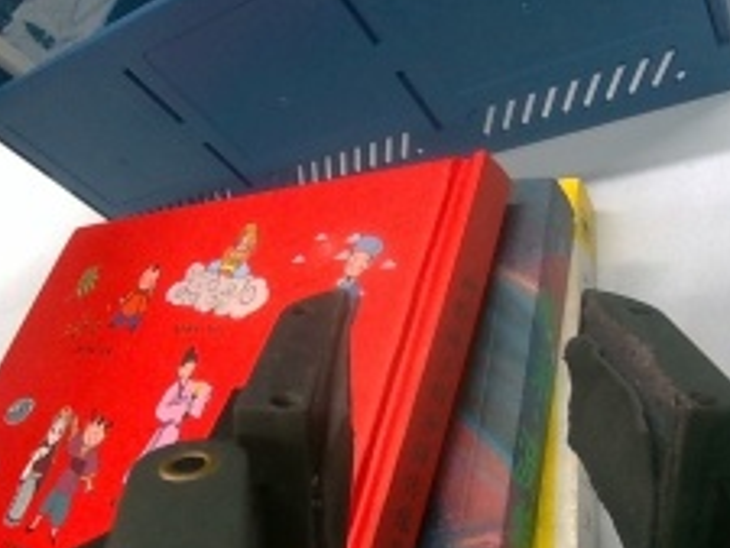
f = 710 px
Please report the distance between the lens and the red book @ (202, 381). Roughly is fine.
17 centimeters
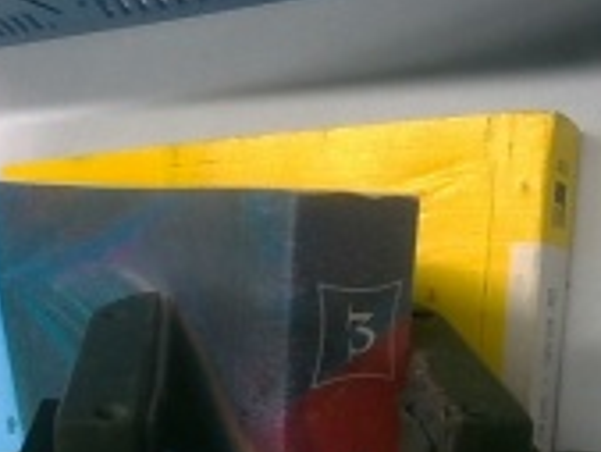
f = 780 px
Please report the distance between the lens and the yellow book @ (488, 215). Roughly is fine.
13 centimeters
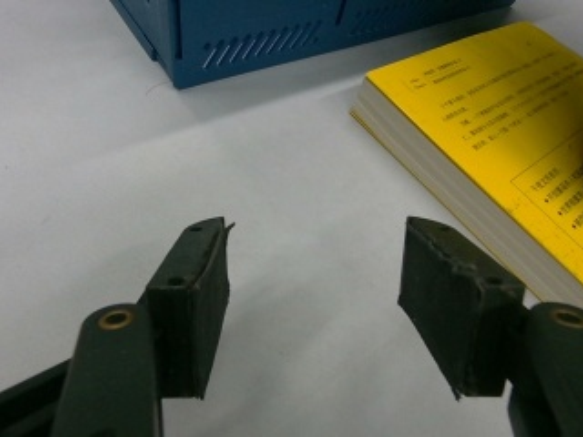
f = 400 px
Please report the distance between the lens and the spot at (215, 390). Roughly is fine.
11 centimeters
